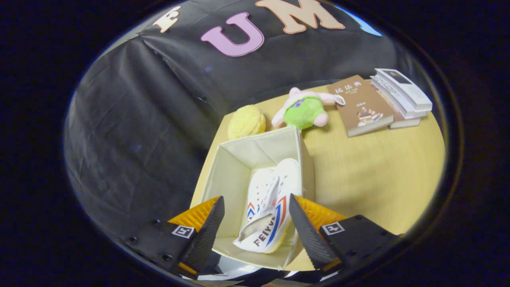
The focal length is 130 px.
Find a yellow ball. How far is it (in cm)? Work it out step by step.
Pixel: (246, 121)
Edge pixels: (227, 125), (265, 116)
Span in pixels = sqrt((265 - 227)^2 + (125 - 116)^2) = 39 px
True span: about 15.5 cm
Depth = focal length * true span / span in pixels = 130 * 15.5 / 39 = 51.7 cm
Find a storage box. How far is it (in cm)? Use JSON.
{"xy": [238, 159], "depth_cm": 36.4}
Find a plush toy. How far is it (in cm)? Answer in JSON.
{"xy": [305, 112], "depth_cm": 34.3}
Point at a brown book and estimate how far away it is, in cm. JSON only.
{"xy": [360, 106], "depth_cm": 29.0}
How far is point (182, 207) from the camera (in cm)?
61.2
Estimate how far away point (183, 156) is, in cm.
69.6
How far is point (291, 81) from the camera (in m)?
0.67
